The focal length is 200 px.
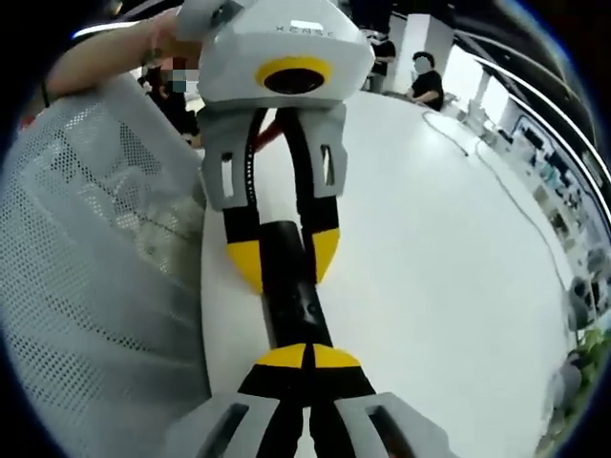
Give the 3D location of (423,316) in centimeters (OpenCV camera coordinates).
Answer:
(10.7, 6.5, 15.3)

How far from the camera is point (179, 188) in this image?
0.189 meters

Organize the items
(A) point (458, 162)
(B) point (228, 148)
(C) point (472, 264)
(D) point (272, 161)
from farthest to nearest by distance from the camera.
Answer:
(A) point (458, 162) > (D) point (272, 161) > (C) point (472, 264) > (B) point (228, 148)

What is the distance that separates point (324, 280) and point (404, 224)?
120 millimetres

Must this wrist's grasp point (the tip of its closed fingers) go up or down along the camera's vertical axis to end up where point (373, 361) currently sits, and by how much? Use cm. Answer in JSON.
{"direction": "down", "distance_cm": 3.4}

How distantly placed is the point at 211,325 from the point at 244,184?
0.109m

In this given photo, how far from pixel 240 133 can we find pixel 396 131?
43.1 cm

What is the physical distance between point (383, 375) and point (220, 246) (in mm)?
180

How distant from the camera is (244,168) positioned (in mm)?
110

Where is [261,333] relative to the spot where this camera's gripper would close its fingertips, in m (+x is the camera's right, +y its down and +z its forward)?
(-0.045, 0.011, 0.012)

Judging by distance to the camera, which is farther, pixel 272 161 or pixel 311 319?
pixel 272 161

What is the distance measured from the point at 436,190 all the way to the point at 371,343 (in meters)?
0.260

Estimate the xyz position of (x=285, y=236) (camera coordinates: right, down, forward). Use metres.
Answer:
(-0.017, -0.008, 0.171)

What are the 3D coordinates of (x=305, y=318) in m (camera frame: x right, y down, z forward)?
(0.000, 0.051, 0.136)

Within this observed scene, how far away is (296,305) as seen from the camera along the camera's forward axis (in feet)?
0.460

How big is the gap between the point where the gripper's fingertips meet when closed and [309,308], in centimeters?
1.8

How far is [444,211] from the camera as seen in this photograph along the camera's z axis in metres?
0.237

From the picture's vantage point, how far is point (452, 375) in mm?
119

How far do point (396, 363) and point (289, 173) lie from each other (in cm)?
23.8

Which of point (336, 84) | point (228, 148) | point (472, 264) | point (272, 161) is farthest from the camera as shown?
point (272, 161)

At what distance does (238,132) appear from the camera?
0.323ft

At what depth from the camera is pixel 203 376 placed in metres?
0.120

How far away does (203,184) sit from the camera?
0.108 meters

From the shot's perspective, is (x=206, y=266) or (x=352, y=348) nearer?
(x=352, y=348)

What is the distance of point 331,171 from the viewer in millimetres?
126

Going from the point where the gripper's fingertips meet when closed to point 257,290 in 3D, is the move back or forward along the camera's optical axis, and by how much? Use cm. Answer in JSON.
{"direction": "forward", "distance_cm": 2.7}

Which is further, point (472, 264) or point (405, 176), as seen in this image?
point (405, 176)
